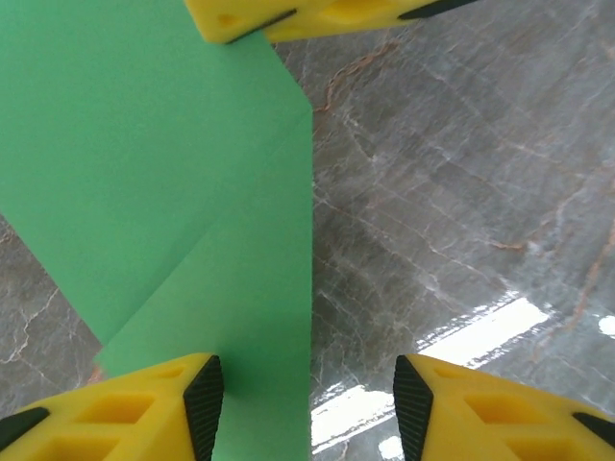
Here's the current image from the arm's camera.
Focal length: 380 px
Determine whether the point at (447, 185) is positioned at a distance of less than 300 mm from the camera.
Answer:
Yes.
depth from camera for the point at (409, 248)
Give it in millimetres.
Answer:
126 mm.
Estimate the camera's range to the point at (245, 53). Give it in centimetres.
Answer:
7.6 cm.
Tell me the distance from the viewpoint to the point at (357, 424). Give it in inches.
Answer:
5.1 in.
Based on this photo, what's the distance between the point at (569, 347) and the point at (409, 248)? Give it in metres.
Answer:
0.062 m.
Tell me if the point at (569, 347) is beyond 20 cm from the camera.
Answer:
No.
